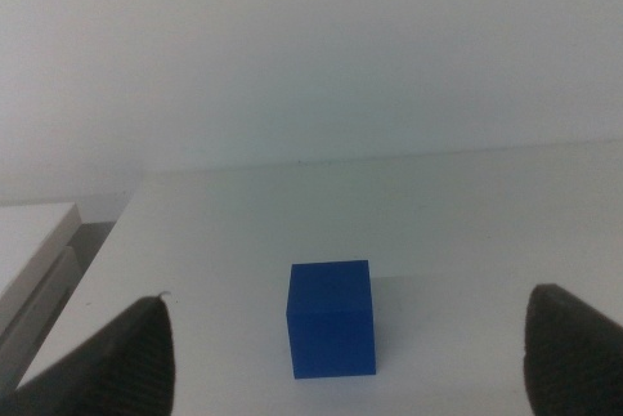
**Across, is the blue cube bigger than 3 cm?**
yes

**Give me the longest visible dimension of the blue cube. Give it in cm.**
7.0

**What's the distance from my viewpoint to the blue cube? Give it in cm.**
33.7

